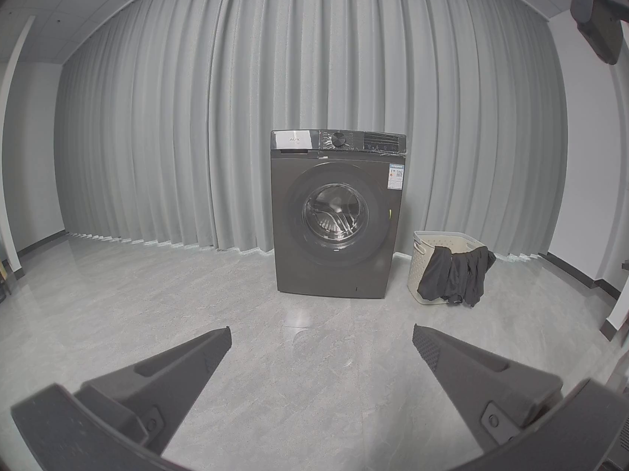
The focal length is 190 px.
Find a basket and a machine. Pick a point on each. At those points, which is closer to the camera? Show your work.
Basket: at (423, 251), depth: about 92.9 cm
Machine: at (336, 184), depth: about 83.7 cm
Comparison: 83.7 < 92.9
Closer: machine
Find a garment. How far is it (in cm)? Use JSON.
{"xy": [450, 277], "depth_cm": 83.5}
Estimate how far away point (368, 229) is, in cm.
86.6
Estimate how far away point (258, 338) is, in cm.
76.0
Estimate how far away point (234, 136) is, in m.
1.27
